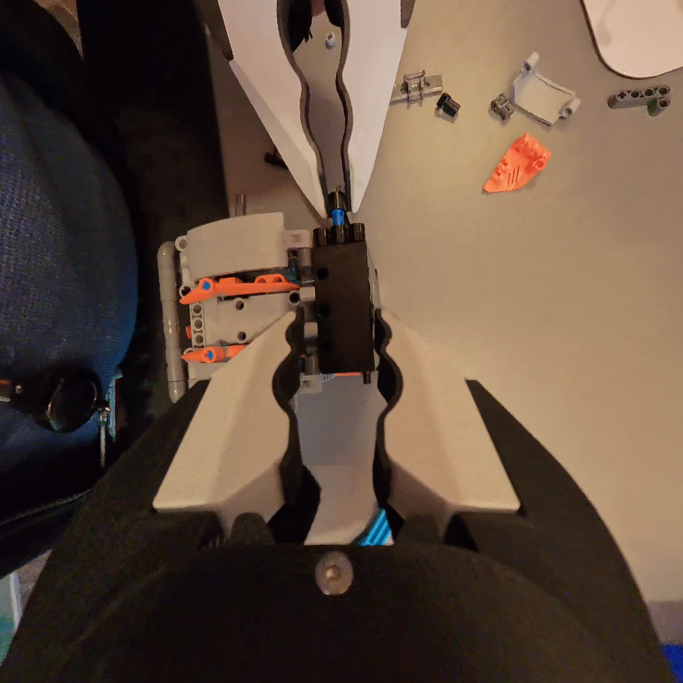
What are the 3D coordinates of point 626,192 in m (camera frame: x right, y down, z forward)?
(0.194, -0.101, 0.228)

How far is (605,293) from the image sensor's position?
0.750 feet

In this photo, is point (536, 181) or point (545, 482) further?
point (536, 181)

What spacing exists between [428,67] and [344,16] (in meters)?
0.171

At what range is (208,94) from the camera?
0.259 meters

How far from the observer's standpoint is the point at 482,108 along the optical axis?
241mm

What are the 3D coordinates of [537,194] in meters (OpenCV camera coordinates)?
(0.138, -0.103, 0.235)

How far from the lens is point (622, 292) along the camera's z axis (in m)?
0.227

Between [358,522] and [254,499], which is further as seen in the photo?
[358,522]

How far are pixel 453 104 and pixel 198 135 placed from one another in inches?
7.42

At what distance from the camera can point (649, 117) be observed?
0.745 feet

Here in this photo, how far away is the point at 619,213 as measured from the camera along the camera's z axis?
0.749 ft

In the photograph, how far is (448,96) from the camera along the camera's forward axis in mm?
235

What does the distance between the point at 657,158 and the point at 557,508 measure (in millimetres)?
283

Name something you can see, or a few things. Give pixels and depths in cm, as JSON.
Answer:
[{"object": "grey curved panel", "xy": [541, 96], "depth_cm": 23.3}, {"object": "grey beam", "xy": [639, 98], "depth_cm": 22.0}, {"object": "model", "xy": [238, 292], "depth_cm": 15.0}, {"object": "pin", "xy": [338, 215], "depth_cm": 14.8}, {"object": "orange wedge", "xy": [515, 164], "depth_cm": 23.4}, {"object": "black block", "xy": [342, 309], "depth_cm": 14.2}]

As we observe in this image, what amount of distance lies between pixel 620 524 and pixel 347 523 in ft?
0.616

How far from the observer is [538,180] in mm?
235

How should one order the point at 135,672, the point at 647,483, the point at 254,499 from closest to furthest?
the point at 135,672 → the point at 254,499 → the point at 647,483
